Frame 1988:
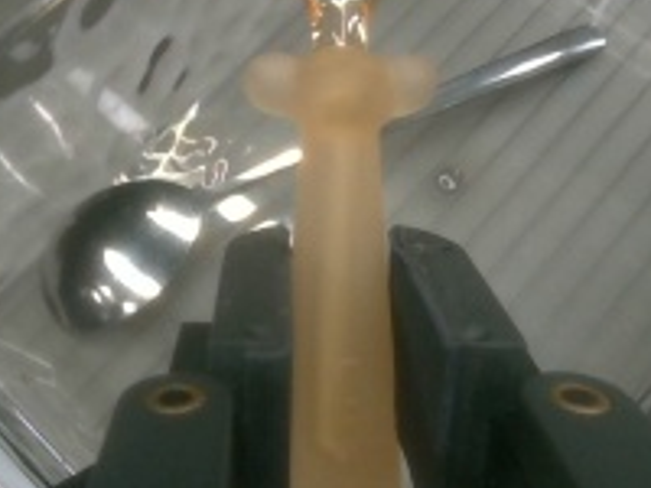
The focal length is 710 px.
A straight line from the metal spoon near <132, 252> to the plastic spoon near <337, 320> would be 5 inches long.
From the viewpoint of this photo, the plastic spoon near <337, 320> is 3 inches away.
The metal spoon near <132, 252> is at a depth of 8 inches.
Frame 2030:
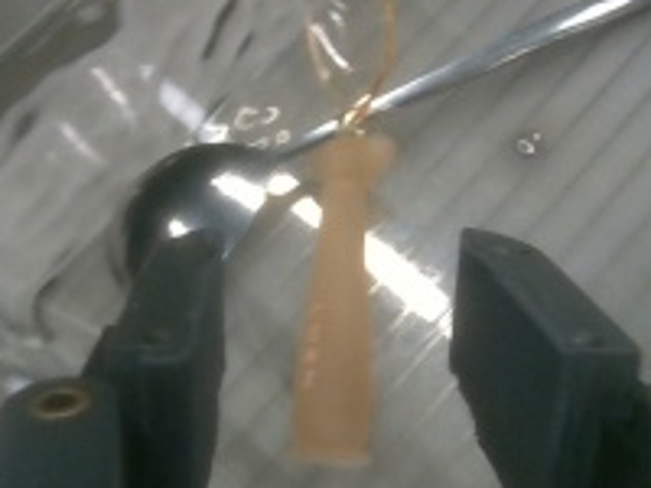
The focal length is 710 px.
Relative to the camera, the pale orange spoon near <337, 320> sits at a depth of 7 inches.
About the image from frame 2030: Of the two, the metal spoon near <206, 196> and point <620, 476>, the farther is the metal spoon near <206, 196>.
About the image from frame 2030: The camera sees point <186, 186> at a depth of 7 inches.
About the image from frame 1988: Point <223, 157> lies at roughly 8 inches from the camera.
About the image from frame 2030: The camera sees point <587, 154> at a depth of 8 inches.
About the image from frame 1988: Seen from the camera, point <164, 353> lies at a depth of 7 inches.
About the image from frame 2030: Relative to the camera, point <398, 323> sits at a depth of 7 inches.
